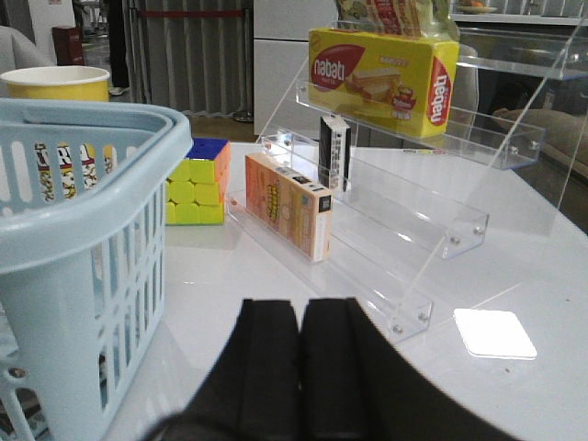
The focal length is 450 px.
Distance of point x=16, y=356 from the lens, in millimetres?
Around 226 millimeters
between point x=353, y=404 and point x=412, y=28 which is further from camera
Point x=412, y=28
Give me the depth of point x=564, y=333. (Unit: millimetres)
Around 415 millimeters
What's the straight distance from point x=564, y=333 over to point x=16, y=356, in millimetres?
Around 431 millimeters
Give the depth of point x=399, y=102 relative to the camera. (Unit: millimetres)
Around 462 millimeters
Judging by depth only, is point x=134, y=388 nearer to the viewer than point x=463, y=274? Write 1 for yes and 0 for no.
1
